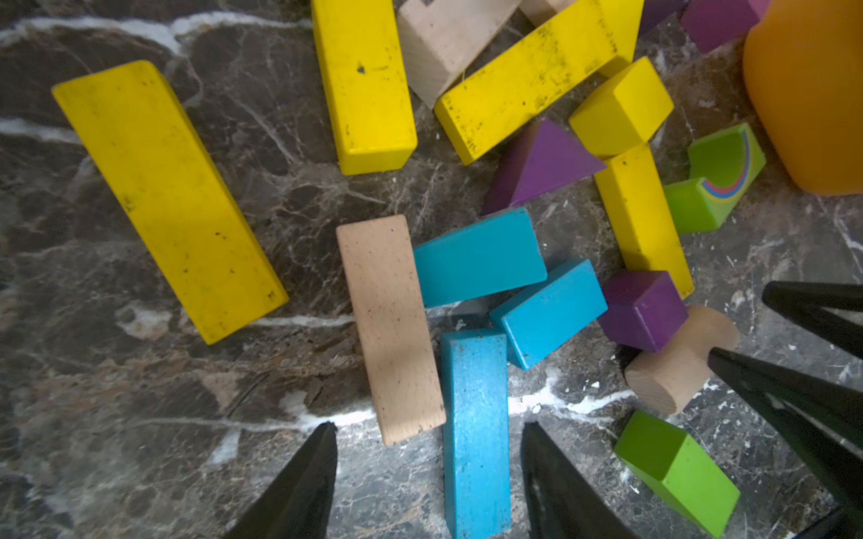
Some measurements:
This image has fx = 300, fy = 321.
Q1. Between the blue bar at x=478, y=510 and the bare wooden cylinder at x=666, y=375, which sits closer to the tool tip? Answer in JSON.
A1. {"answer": "blue bar"}

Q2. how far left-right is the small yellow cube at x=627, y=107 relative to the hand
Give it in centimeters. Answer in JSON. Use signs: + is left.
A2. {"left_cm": -9.7}

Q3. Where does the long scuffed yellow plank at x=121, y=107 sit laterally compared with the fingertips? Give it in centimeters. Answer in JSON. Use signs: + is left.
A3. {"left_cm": 10.1}

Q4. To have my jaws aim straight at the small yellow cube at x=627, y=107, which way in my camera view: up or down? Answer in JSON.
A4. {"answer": "up"}

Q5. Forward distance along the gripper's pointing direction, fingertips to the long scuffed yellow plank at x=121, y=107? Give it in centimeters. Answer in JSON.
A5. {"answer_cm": 4.9}

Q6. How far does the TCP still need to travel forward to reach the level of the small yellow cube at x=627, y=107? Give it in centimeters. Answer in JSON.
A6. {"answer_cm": 10.2}

